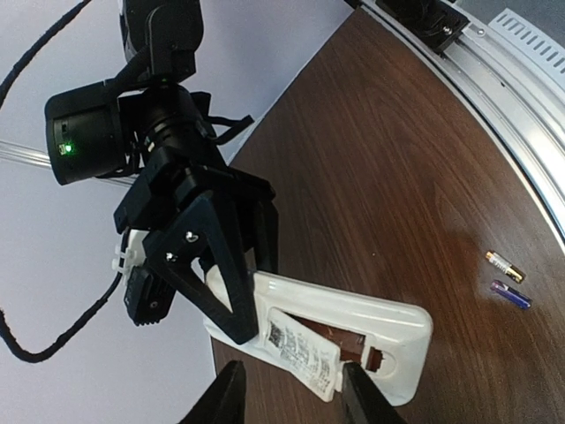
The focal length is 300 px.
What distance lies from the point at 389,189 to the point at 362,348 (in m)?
0.271

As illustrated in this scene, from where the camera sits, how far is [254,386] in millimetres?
498

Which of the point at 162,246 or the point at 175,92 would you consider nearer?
the point at 162,246

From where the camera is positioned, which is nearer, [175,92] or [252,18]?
[175,92]

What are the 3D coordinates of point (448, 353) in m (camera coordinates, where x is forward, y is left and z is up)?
(0.254, -0.161, -0.136)

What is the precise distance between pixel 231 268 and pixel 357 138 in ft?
1.093

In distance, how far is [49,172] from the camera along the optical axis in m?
0.649

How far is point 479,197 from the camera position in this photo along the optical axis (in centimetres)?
26.1

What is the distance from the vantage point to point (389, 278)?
1.092 ft

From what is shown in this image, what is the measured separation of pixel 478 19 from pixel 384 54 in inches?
6.27

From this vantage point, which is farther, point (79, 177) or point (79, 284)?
point (79, 284)

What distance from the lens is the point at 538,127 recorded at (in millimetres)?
214

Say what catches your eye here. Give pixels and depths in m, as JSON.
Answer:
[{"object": "white labelled cover", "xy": [305, 349], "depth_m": 0.133}]

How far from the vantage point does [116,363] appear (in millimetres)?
532

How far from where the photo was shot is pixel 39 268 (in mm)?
523

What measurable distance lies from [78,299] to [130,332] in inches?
5.78

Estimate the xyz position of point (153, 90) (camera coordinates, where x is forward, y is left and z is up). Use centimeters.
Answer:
(19.9, 10.6, 10.1)

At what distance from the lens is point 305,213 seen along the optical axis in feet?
1.573
